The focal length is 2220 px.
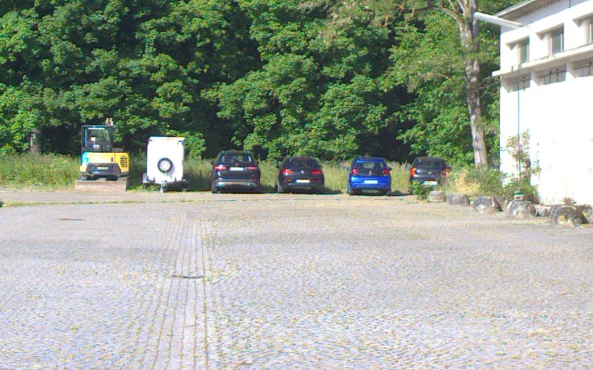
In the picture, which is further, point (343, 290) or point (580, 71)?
point (580, 71)

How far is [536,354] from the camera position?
16.3 m

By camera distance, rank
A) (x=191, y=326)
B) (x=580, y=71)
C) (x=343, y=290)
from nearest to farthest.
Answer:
(x=191, y=326), (x=343, y=290), (x=580, y=71)

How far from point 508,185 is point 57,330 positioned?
44330 millimetres

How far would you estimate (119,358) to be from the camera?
16.7m

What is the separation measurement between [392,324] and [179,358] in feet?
10.3

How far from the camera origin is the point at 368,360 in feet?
53.6

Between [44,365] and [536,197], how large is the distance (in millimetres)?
35516

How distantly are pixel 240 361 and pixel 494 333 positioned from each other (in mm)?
2830

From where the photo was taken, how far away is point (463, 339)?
17716 mm

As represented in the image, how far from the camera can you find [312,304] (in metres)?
22.6

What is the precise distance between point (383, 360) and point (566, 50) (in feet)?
152

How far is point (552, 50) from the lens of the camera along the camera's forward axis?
205 ft

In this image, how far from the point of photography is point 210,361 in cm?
1665

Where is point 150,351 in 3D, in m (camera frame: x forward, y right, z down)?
(17.22, -1.13, 1.29)

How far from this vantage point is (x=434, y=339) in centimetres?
1789

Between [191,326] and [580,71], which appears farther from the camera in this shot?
[580,71]

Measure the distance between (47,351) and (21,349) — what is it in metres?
0.22

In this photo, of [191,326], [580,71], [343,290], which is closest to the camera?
[191,326]

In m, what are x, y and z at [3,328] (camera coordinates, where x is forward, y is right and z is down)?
(19.11, -2.53, 1.23)

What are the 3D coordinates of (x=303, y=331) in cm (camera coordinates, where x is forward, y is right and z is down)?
(1903, 6, 125)

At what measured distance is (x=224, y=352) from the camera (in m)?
17.4
